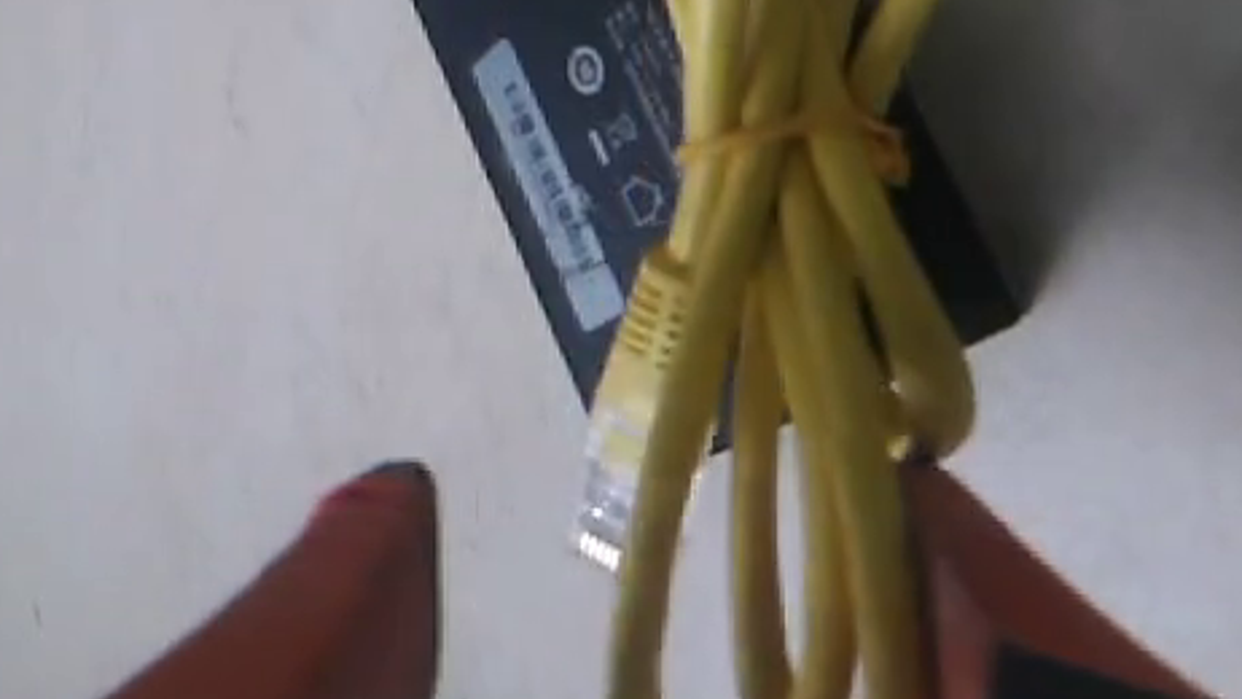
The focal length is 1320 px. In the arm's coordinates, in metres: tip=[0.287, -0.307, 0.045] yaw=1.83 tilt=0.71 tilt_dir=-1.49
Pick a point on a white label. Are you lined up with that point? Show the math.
White label: pixel (555, 197)
Where the gripper would land if it went straight down: (956, 378)
Error right in the picture ≈ -0.048 m
Error up in the picture ≈ 0.019 m
Picture right, in the arm's axes = (cos(yaw), sin(yaw)) = (cos(1.83), sin(1.83)) = (-0.256, 0.967)
Picture up, in the arm's axes = (-sin(yaw), cos(yaw)) = (-0.967, -0.256)
Move = error right · picture right + error up · picture up = -0.048 · (-0.256, 0.967) + 0.019 · (-0.967, -0.256) = (-0.006, -0.051) m
New position = tip + move = (0.287, -0.307) + (-0.006, -0.051) = (0.281, -0.358) m
Distance to move = √((-0.006)² + (-0.051)²) = 0.051 m
Lined up (within 0.02 m)? 0.051 ≥ 0.02, so no
